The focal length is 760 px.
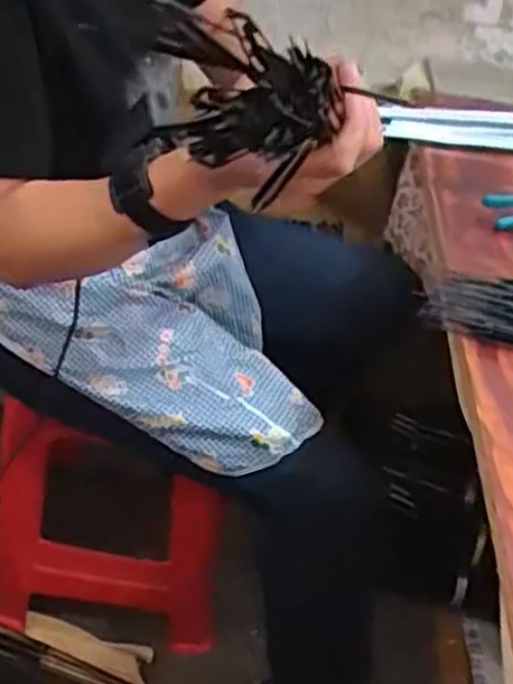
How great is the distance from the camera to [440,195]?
86.4cm

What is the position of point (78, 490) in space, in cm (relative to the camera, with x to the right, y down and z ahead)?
(-24.3, 20.4, 101.1)

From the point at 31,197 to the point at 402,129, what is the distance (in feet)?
1.844

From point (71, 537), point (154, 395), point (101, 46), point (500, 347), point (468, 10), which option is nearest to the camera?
point (500, 347)

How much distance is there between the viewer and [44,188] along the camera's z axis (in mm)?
611

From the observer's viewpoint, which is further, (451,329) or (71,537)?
(71,537)

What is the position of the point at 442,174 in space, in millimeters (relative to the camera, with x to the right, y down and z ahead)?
(207, -184, 901)

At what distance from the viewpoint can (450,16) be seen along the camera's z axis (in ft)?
4.258

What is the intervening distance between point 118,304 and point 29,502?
36.0 centimetres

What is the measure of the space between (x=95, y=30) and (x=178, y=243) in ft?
0.877

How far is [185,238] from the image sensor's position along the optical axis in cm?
92.4

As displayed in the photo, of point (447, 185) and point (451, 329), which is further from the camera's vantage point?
point (447, 185)

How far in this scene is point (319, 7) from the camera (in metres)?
1.353

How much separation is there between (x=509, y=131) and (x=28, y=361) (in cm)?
66.4

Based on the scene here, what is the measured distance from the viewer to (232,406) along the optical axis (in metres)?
0.811

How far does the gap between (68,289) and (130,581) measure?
508 mm

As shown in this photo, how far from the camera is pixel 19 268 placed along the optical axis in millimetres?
652

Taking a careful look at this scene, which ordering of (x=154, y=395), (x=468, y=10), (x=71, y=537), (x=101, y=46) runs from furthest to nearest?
(x=468, y=10)
(x=71, y=537)
(x=101, y=46)
(x=154, y=395)

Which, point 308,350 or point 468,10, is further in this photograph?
point 468,10

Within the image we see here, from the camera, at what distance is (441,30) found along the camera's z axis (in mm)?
1314

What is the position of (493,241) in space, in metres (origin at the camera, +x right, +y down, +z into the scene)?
(0.236, -0.097, 0.801)

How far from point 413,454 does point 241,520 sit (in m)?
0.386

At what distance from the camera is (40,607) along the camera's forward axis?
1.129 m
